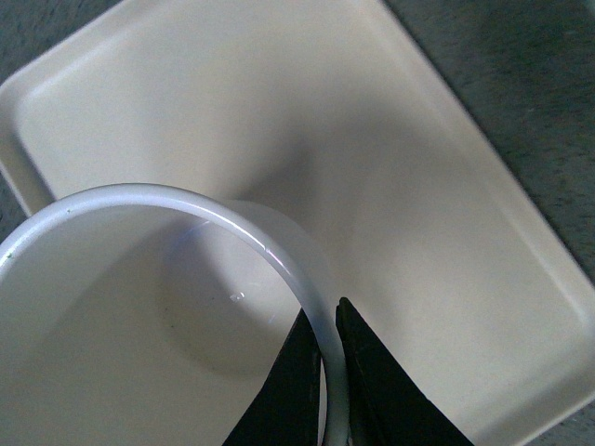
Prompt: What is the distance between the camera and the point at (441,312)? A rough figure will do.
Response: 19 cm

Prompt: What distance is the point at (400,127) from the camera at? A rough figure will do.
Response: 20 cm

Prompt: Is the point at (124,80) less than 30 cm from the camera? Write 1 for yes and 0 for no.
Response: 1

Prompt: What's the z-distance of the point at (195,190) from the camera? A rough figure will do.
Response: 20 cm

Prompt: i need the depth for the point at (459,380)
A rough figure will do.
Response: 19 cm

Prompt: Quick one: depth of the point at (165,176)? A rough figure will do.
Response: 20 cm

Prompt: Depth to the point at (388,80), please. A rough figure will do.
Response: 20 cm

Prompt: How much is the distance from the point at (459,380) to the point at (195,190)? A rough figure will do.
Response: 17 cm

